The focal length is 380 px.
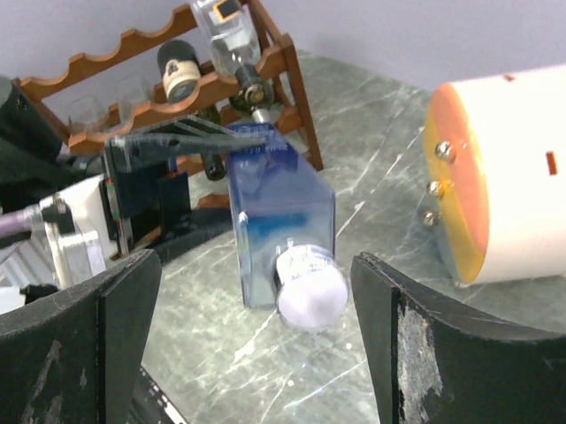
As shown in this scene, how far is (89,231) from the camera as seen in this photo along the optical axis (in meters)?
0.235

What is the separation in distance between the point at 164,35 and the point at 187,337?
19.51 inches

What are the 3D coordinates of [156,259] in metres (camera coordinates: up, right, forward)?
(-0.018, -0.049, 0.147)

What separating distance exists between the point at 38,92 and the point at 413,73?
0.676 m

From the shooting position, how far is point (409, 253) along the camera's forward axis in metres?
0.586

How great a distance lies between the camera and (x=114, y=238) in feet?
0.908

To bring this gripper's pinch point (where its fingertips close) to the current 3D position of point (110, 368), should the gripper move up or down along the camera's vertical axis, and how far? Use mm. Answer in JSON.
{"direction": "down", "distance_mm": 24}

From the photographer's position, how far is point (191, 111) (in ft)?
1.711

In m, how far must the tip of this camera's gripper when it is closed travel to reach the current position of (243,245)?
0.056

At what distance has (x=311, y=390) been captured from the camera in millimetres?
519

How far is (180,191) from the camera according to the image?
34.0cm

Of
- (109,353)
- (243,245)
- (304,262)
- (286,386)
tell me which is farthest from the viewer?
(286,386)

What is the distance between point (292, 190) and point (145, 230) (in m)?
0.155

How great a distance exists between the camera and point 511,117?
368 mm

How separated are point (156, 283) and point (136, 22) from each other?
2.562 ft

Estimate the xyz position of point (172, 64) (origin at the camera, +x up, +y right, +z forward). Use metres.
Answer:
(0.250, -0.187, 0.641)

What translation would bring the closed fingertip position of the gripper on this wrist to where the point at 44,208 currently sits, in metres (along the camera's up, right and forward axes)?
(0.020, -0.134, 0.078)

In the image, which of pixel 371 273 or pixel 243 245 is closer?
pixel 371 273

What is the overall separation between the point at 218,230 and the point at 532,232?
29.1cm

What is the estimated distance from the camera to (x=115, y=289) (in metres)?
0.104

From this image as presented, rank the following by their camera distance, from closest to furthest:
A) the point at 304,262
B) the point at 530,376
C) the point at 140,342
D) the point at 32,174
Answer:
the point at 530,376 < the point at 140,342 < the point at 304,262 < the point at 32,174

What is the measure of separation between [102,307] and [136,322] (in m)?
0.028

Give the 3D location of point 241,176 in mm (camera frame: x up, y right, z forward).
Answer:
(24, -28, 259)

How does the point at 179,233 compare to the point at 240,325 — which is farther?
the point at 240,325

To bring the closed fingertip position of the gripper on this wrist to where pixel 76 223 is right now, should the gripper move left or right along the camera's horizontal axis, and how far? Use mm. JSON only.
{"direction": "left", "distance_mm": 117}

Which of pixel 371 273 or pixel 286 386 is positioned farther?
pixel 286 386

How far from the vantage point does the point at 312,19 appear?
81.9 centimetres
